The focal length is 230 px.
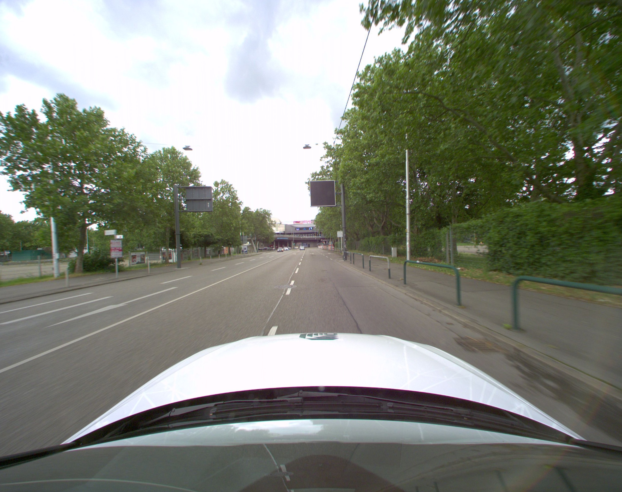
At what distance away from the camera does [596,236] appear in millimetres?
5897

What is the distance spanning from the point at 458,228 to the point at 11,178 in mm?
28847

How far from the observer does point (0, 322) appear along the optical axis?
226 inches

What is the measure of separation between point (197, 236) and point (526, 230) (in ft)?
120

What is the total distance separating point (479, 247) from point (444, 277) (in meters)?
2.77

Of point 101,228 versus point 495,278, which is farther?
point 101,228

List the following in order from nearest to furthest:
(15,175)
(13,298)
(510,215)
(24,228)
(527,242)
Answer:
1. (527,242)
2. (510,215)
3. (13,298)
4. (15,175)
5. (24,228)

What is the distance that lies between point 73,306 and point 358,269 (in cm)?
1227

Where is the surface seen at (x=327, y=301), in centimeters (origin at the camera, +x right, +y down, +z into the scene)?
(35, 155, 647)

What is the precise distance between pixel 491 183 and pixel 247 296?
67.3ft

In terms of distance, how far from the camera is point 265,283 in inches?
392

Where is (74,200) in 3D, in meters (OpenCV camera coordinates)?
(-14.61, -2.64, 14.13)

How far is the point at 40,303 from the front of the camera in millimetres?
8129

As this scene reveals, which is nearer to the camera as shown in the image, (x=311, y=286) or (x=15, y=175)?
(x=311, y=286)

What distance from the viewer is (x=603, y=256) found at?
5.87 metres

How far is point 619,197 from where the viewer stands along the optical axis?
19.1 feet

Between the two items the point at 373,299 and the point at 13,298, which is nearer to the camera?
the point at 373,299

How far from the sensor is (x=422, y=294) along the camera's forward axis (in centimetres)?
663

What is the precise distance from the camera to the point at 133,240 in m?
74.7

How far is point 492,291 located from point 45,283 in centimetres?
2068

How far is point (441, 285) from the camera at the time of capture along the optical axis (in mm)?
7685

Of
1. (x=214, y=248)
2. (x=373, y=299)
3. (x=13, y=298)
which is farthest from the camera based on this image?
(x=214, y=248)

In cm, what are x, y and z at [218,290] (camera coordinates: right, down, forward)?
(-364, 170, 873)
